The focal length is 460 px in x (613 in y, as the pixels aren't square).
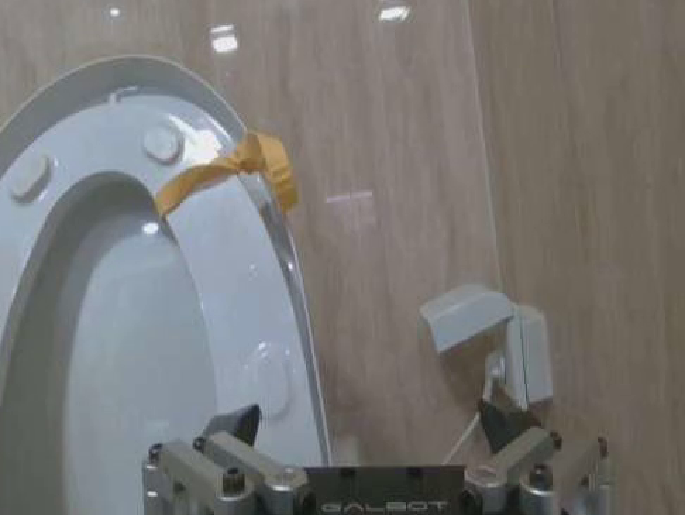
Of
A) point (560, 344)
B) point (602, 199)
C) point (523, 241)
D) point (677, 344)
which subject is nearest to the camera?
point (677, 344)

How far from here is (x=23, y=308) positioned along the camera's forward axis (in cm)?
42.7

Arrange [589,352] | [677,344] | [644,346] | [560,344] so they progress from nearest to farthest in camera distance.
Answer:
[677,344]
[644,346]
[589,352]
[560,344]

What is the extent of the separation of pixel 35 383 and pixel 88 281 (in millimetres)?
85

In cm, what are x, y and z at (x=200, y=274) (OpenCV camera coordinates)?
(-12.6, 1.1, 41.2)

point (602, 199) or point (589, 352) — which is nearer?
point (602, 199)

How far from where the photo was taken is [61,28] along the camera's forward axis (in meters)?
0.737

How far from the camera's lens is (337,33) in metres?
0.739

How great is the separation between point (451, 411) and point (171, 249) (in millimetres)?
454

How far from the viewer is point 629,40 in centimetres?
41.6

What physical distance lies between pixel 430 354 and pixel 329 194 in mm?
247

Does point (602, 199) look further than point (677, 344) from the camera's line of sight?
Yes

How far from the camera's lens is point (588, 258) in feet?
1.741

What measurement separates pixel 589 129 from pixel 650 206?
0.108 metres

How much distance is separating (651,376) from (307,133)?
521 millimetres

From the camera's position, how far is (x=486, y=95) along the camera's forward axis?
73.0 centimetres

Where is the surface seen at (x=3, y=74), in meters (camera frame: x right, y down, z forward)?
(-0.534, -0.216, 0.735)

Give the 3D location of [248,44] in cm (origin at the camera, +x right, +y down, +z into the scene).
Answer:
(-14.8, -25.3, 73.7)

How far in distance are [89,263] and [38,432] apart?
0.129 m

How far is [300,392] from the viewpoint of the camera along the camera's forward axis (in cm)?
37.2

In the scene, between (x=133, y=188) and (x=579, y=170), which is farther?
(x=579, y=170)

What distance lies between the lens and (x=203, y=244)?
41.9 cm

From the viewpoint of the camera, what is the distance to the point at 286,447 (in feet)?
1.197
